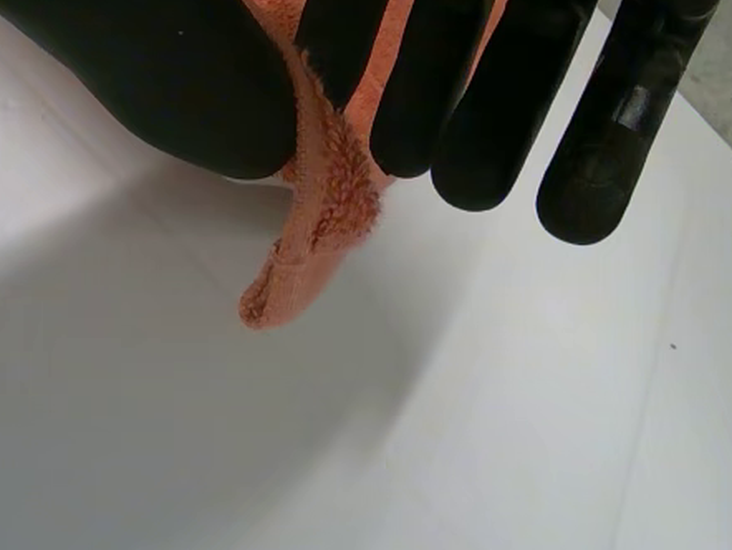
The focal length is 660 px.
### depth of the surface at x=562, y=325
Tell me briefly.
270 mm.

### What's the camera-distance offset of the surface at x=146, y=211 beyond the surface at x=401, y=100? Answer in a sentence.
The surface at x=146, y=211 sits 46 mm further back.

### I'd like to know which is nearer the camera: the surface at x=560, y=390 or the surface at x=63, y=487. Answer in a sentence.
The closer one is the surface at x=63, y=487.

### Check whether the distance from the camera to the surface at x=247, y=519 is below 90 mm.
nope

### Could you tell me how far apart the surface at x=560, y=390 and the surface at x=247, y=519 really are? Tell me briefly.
Roughly 137 mm in a straight line.

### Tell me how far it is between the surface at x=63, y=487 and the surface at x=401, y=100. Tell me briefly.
Around 105 mm.

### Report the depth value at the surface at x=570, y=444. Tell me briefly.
Somewhere near 235 mm.

